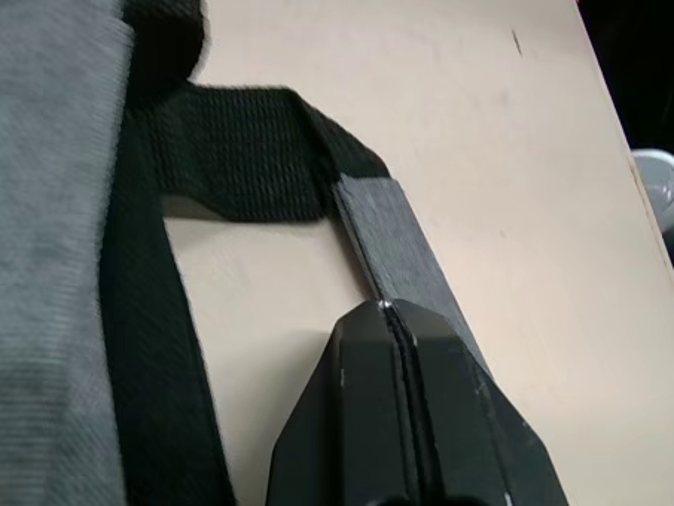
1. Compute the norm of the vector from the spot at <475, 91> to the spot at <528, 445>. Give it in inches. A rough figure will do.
~4 inches
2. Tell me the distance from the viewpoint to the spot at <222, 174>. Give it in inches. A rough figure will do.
~4 inches
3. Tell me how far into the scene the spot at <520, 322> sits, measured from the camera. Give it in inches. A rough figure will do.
~5 inches
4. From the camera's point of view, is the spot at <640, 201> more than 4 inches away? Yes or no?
Yes
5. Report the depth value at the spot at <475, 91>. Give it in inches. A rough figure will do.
~6 inches
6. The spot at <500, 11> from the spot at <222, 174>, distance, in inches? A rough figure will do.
~4 inches
